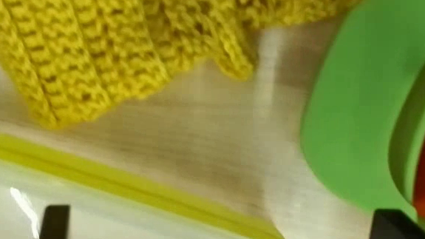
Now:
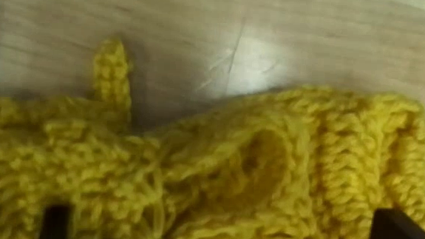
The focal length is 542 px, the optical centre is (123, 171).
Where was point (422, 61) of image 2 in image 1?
out of view
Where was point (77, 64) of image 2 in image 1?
out of view
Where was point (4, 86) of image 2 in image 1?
out of view
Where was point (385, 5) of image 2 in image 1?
out of view
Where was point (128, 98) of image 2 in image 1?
out of view
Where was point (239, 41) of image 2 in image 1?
out of view
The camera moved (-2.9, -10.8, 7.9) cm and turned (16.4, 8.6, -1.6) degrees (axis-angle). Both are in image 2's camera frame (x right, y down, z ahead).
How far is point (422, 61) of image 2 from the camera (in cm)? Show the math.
Match in image 1: out of view, so can't triangulate
Estimated depth ≈ 19.8 cm
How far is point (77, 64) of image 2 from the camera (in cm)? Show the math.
Match in image 1: out of view, so can't triangulate
Estimated depth ≈ 18.2 cm
